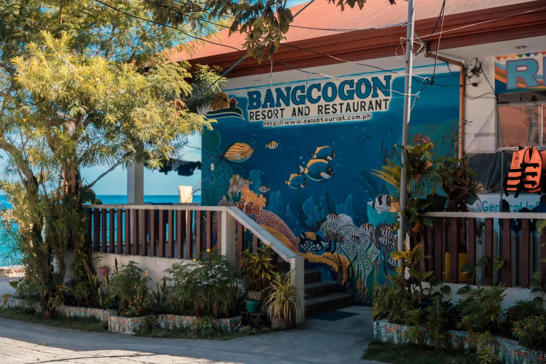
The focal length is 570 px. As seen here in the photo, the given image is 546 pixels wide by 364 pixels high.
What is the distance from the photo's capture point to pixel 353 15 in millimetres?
10844

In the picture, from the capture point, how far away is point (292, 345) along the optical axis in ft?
23.8

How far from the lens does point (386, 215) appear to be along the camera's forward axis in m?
9.97

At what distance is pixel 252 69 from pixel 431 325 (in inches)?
247

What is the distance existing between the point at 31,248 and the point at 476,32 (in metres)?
8.10

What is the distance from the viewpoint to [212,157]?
12391 mm

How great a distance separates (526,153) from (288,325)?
4103mm

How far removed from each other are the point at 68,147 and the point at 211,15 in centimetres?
364

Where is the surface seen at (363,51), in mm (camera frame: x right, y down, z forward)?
(1544, -2221, 9688)

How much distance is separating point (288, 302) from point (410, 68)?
11.8ft

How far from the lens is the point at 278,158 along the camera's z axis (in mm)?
11375

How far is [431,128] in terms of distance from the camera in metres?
9.55

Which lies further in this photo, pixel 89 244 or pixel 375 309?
pixel 89 244

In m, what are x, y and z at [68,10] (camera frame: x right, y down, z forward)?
(-3.79, -3.19, 10.52)

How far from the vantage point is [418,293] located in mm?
7238

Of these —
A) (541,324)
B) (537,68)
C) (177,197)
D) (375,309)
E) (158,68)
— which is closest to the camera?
(541,324)

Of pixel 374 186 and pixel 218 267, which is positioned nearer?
pixel 218 267

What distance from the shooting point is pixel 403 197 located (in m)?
7.30

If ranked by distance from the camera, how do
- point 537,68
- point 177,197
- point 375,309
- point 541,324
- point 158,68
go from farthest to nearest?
point 177,197, point 158,68, point 537,68, point 375,309, point 541,324

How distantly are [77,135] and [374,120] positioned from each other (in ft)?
16.9

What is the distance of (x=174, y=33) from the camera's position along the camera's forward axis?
35.5 feet

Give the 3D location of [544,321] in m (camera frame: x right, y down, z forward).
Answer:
(2.83, 1.45, 5.90)
